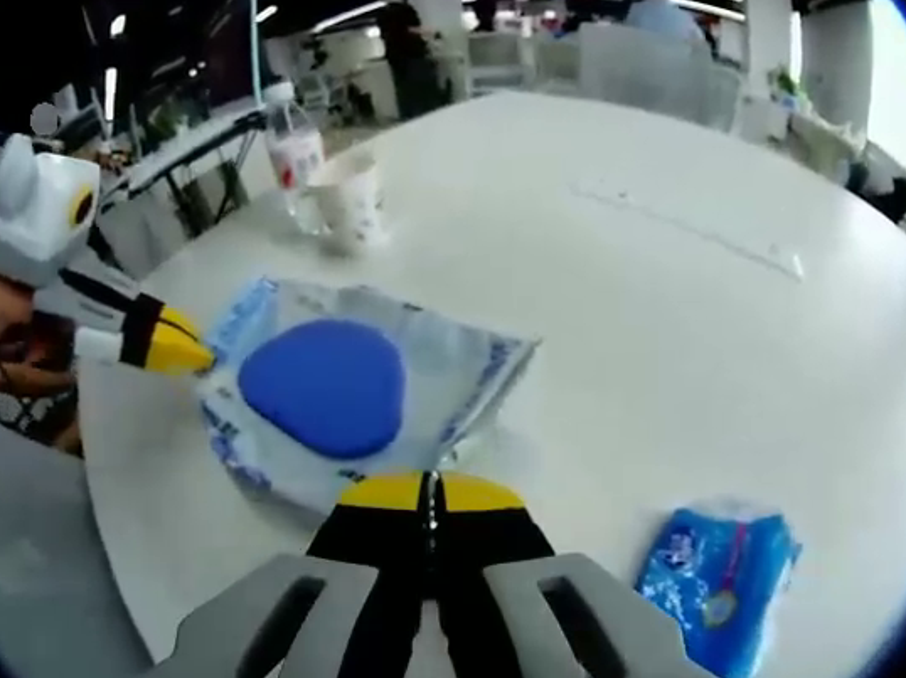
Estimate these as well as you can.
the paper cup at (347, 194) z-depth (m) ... 0.29
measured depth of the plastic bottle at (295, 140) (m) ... 0.32
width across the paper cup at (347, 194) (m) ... 0.06
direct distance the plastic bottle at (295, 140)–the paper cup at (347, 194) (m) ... 0.10
